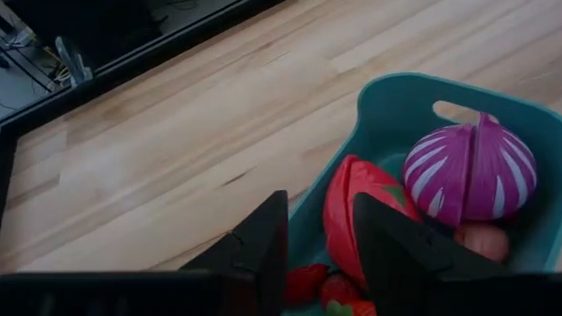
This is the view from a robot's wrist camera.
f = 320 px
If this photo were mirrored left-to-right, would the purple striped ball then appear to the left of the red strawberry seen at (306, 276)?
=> Yes.
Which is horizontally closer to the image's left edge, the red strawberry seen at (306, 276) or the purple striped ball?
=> The red strawberry.
